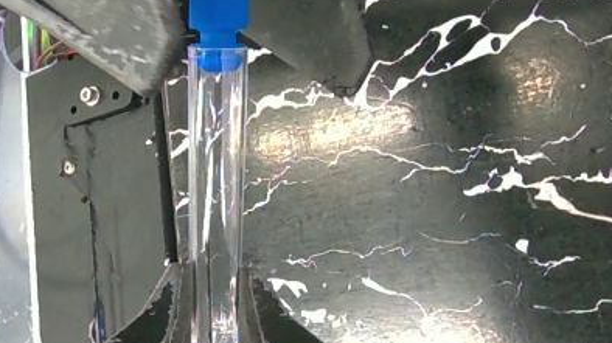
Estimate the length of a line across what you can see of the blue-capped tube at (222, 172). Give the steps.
Actual size ≈ 1.2 cm
Opposite edges: (189, 172), (242, 173)
Size in the image = √((242 − 189)² + (173 − 172)²) = 53 px
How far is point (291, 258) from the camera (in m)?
0.343
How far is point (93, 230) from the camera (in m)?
0.422
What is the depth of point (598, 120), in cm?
26.7
